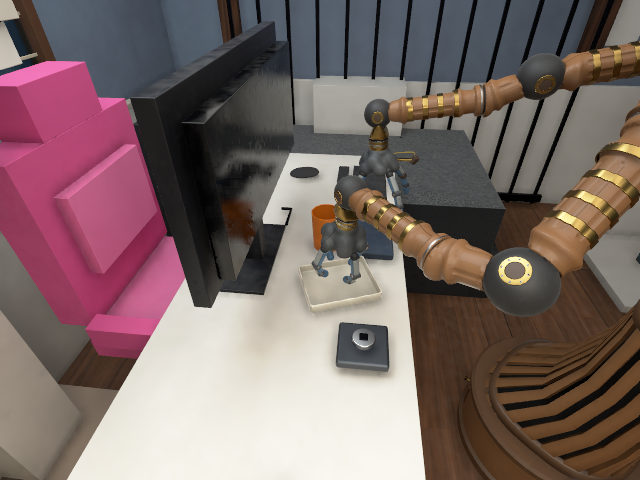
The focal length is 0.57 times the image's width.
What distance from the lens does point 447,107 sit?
3.284 feet

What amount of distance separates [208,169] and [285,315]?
53.9 cm

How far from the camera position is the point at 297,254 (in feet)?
4.181

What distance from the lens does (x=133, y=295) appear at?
129.1cm

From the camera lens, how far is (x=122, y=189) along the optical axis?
1.206 meters

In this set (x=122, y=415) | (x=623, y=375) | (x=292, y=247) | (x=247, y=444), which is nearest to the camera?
(x=247, y=444)

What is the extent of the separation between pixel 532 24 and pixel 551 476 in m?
2.365

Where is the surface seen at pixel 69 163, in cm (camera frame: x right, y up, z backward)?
(-69.8, 21.3, -103.1)

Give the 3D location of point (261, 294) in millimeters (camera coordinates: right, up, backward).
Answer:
(-177, -165, -1118)

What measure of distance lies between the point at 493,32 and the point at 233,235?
2.437m

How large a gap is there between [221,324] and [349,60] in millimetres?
2180

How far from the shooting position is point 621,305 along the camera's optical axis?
79.45 inches

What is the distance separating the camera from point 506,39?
2.381m

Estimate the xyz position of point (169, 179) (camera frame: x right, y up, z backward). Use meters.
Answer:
(-0.253, 0.102, -0.623)

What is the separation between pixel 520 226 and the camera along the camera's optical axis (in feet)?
8.770

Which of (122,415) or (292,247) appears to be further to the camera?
(292,247)

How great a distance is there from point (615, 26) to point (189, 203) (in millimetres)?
2878

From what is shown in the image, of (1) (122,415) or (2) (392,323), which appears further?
(2) (392,323)

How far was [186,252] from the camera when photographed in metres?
0.720

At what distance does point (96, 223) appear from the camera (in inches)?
43.12

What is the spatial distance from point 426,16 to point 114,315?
2.439m

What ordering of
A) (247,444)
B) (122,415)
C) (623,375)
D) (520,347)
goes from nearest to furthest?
(247,444)
(122,415)
(623,375)
(520,347)

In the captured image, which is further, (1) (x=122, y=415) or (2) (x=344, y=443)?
(1) (x=122, y=415)
